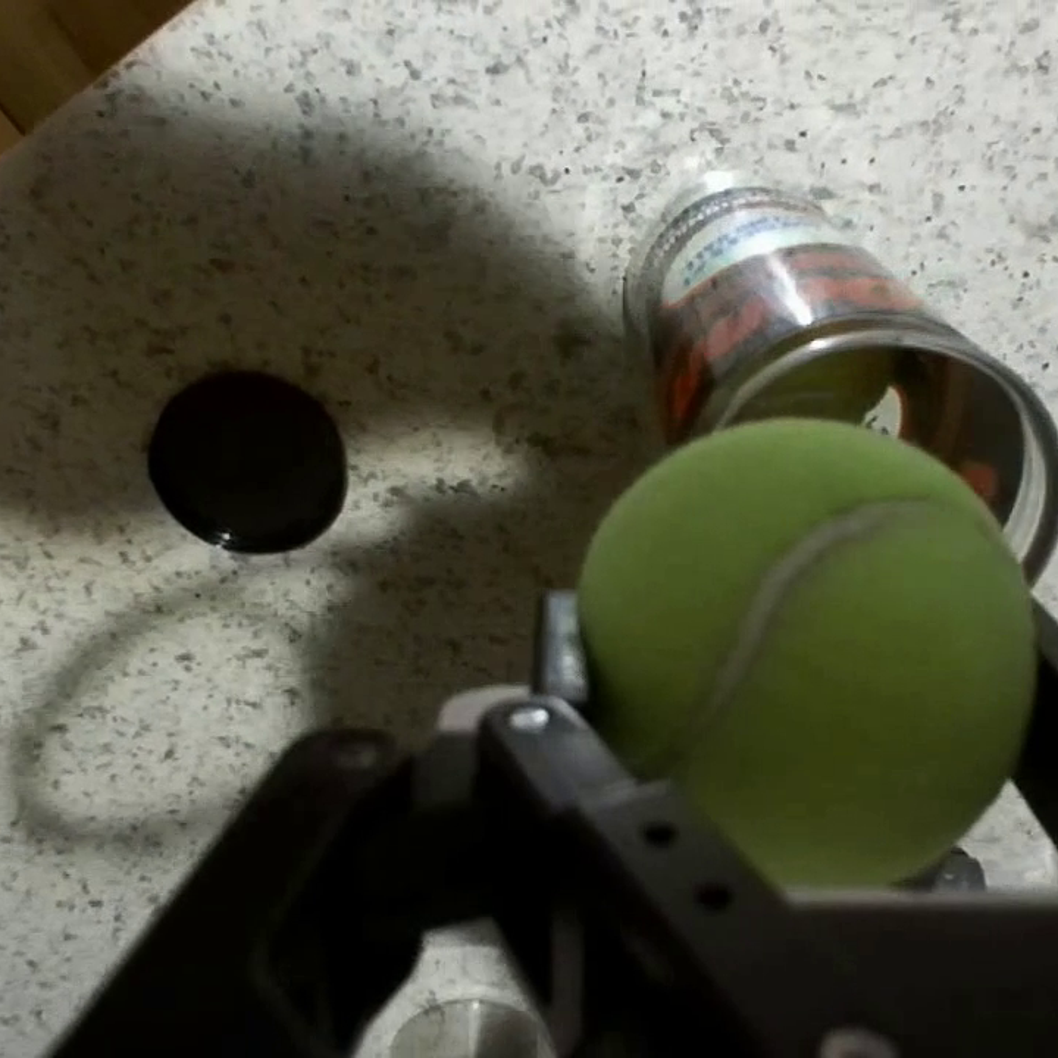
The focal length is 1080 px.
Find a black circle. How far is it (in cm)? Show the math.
Pixel: (244, 438)
Edge pixels: (149, 462), (344, 462)
Size in the image = 344 - 149 = 195 px
Real size: about 7.7 cm
Depth = focal length * real size / size in the image = 1080 * 7.7 / 195 = 42.6 cm
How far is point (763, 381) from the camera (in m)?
0.216
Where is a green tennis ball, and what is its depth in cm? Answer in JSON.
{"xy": [805, 600], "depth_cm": 13.7}
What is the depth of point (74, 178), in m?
0.392
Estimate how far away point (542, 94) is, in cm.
38.4
